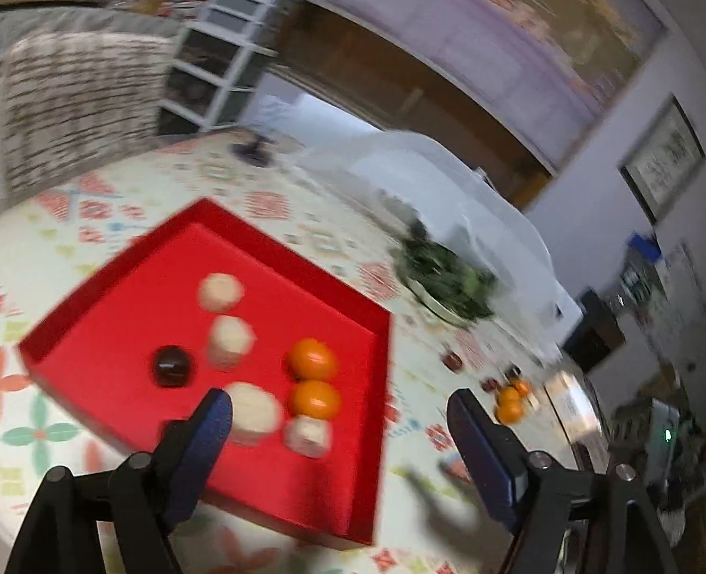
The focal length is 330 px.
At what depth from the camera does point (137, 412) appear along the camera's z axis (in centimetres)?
15.4

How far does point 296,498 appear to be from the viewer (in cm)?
17.5

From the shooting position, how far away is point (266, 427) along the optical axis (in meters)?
0.170

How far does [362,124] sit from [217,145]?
59.1 centimetres

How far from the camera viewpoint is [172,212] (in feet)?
0.985

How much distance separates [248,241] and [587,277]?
194.7 cm

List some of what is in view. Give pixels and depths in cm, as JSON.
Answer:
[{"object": "dark fruit", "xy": [172, 367], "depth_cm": 17.0}, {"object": "red tray", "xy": [131, 327], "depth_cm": 18.9}, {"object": "loose oranges", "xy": [510, 404], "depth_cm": 37.5}]

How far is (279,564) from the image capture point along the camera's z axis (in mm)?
137

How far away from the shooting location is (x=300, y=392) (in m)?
0.215

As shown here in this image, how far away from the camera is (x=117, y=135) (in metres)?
0.466

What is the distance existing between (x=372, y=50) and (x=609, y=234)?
1602mm

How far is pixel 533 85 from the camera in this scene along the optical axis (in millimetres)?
1141

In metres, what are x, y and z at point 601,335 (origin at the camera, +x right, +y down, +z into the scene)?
(1.391, 0.249, 1.419)

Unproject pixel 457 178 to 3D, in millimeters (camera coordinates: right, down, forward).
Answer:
(222, -231, 642)

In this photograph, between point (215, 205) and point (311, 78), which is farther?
point (311, 78)

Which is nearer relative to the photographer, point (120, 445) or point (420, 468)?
point (120, 445)

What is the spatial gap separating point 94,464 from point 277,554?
11.9 centimetres

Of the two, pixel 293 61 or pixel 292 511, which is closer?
pixel 292 511
